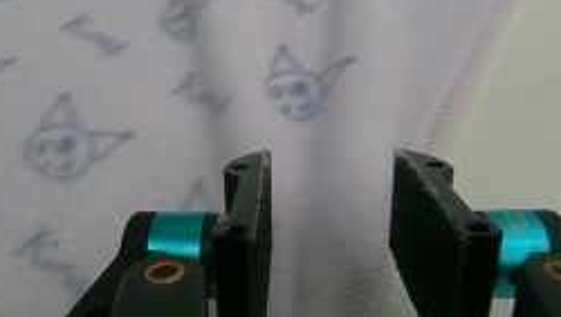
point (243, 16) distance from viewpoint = 16.7 centimetres
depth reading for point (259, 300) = 7.8 centimetres
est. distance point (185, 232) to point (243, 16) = 10.4 centimetres
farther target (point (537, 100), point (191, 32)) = point (191, 32)
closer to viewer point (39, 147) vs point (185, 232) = point (185, 232)
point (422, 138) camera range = 13.5 centimetres
